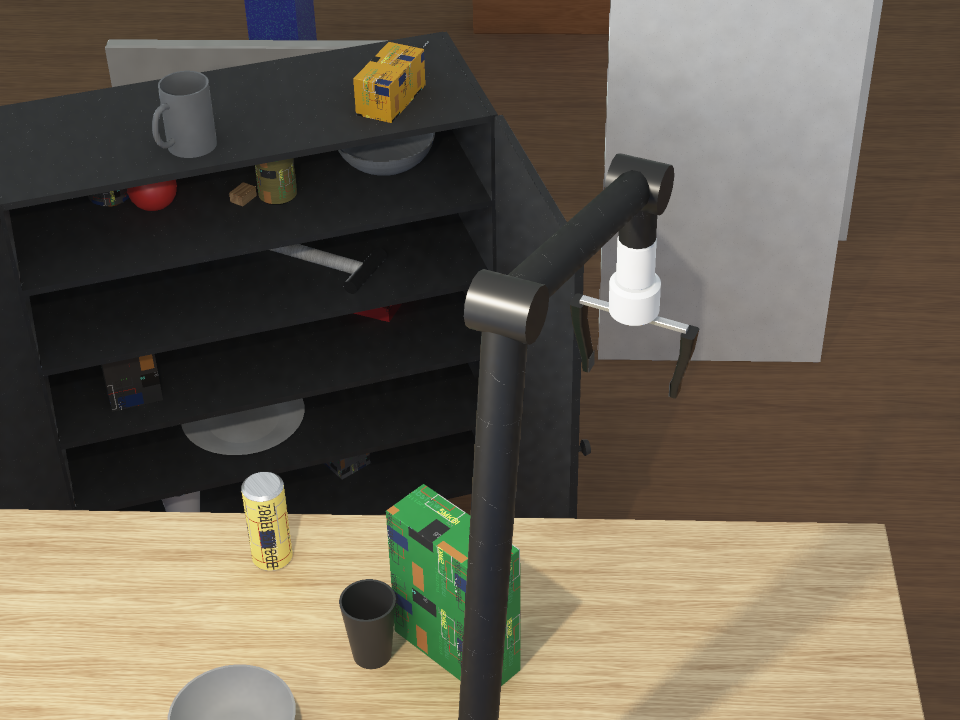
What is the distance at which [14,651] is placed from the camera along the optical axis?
80.89 inches

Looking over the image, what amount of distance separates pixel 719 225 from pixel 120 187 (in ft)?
4.16

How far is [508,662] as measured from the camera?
6.510 ft

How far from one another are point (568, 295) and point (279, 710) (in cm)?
83.6

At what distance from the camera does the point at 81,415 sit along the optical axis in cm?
292.4

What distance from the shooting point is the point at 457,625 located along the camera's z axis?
1.94m

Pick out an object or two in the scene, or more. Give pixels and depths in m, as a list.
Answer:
- can (267,521): 2.088 m

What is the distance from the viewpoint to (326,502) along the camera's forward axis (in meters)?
3.22

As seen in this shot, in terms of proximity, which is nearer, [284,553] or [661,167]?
[661,167]

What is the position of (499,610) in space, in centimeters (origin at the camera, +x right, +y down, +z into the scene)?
(1.9, 23.9, 158.2)

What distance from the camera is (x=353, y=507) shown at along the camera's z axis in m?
3.21

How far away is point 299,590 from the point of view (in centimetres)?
212.4

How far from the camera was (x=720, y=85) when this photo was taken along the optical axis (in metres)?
3.11

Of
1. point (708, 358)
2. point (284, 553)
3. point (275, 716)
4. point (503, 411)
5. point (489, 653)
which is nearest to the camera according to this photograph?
point (503, 411)

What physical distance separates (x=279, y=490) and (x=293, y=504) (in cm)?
115.3

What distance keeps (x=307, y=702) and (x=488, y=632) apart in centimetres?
47.3

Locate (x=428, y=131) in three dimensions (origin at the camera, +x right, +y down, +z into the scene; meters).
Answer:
(-0.084, -0.372, 2.699)

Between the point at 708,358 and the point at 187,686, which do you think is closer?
the point at 187,686
